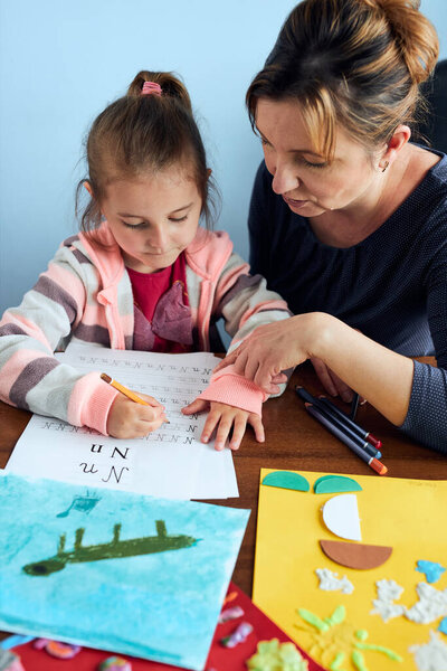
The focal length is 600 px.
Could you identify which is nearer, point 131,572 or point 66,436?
point 131,572

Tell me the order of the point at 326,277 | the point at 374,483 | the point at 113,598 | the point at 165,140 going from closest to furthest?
the point at 113,598, the point at 374,483, the point at 165,140, the point at 326,277

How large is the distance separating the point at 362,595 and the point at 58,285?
2.10 ft

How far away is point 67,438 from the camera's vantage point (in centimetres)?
71

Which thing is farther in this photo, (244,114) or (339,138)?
(244,114)

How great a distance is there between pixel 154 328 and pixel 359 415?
39cm

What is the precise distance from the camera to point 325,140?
0.71m

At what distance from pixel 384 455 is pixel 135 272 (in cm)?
52

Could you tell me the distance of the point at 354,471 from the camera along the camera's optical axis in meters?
0.68

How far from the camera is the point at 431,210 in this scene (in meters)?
0.89

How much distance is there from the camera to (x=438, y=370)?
763 millimetres

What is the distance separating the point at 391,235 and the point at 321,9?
35 cm

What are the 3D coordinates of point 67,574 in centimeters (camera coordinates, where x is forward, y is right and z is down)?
(50, -13, 20)

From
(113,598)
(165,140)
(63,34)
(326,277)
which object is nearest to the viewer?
(113,598)

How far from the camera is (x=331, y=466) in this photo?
2.24 feet

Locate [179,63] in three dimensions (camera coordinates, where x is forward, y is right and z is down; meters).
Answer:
(1.62, -0.12, -0.74)

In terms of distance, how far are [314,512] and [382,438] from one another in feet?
0.60

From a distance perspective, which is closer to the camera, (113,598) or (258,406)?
(113,598)

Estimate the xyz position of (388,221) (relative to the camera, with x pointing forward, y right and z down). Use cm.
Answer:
(92, 26, -18)

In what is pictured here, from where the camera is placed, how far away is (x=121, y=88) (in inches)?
64.5

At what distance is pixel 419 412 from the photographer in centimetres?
73

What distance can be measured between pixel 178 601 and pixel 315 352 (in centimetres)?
37

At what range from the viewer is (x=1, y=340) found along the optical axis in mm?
812
